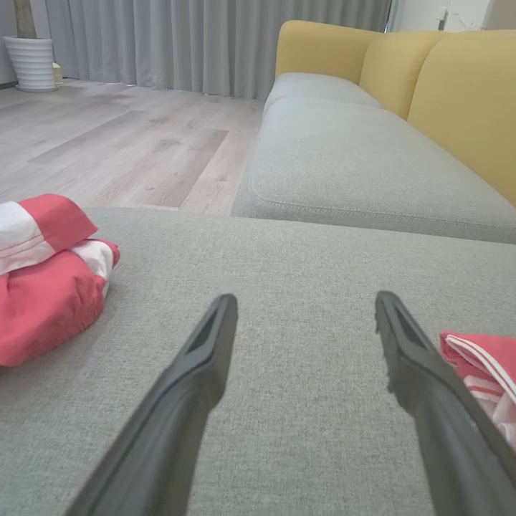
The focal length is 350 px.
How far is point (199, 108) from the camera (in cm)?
279.6
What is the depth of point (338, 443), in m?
0.198
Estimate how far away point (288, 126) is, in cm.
94.6
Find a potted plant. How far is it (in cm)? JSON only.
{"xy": [28, 49], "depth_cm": 248.8}
